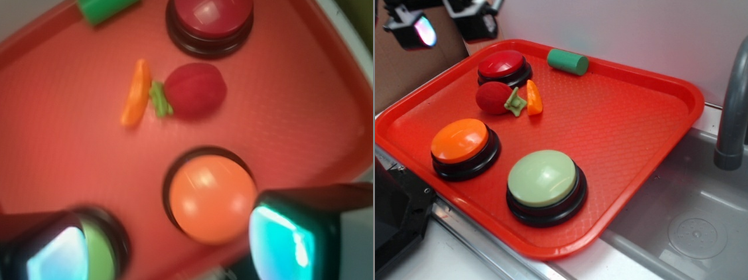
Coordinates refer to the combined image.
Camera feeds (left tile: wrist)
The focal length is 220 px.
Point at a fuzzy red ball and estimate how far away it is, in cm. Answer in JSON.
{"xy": [196, 89], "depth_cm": 19.7}
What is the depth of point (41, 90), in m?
0.24
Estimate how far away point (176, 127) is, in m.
0.23
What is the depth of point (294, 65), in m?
0.23
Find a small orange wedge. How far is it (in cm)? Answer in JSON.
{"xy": [136, 93], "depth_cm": 21.5}
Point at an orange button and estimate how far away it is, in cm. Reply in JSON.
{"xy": [211, 197], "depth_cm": 18.4}
